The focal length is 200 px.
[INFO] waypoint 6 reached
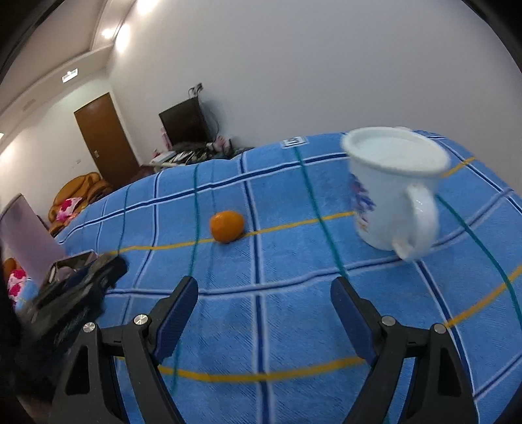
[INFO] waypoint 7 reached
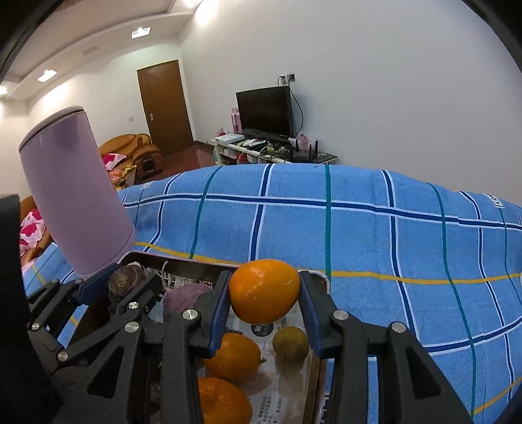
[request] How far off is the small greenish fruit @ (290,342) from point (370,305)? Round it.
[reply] about 3 in
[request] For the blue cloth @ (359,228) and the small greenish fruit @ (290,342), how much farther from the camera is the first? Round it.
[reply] about 3 in
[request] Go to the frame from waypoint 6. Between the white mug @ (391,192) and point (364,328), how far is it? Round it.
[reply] about 4 in
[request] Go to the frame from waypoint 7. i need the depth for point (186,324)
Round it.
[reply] about 3 in
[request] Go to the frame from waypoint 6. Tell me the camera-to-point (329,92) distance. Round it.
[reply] about 34 in
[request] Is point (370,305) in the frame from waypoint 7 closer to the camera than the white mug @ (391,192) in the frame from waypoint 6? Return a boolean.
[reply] false
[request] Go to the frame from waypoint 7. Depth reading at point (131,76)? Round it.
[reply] about 96 in
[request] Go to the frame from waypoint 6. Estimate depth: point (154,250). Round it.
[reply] about 10 in
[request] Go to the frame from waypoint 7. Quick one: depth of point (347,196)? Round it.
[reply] about 8 in
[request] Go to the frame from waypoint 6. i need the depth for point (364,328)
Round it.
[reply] about 3 in
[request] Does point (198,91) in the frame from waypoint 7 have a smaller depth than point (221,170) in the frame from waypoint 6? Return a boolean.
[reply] false
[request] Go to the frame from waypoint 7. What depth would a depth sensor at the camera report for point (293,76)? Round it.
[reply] about 51 in
